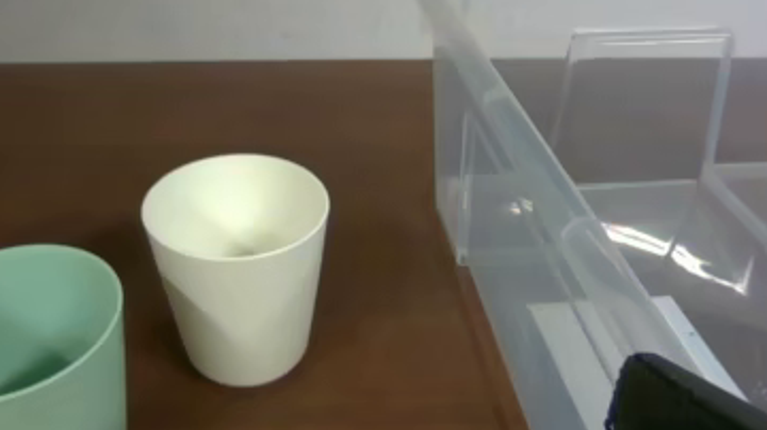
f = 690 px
Prompt: Suppose a camera move to centre the container @ (x=702, y=109) is too small. Which side of centre will the container @ (x=702, y=109) still be on, right or left?
a) left
b) right
Response: b

Prompt: Because of the green cup @ (x=15, y=320), which side of the frame is the risky lane, left or right?
a) right
b) left
Response: b

Prompt: Is the container @ (x=702, y=109) less or more of a hazard to an arm working on the right side of the view than to one on the left?
a) more
b) less
Response: a

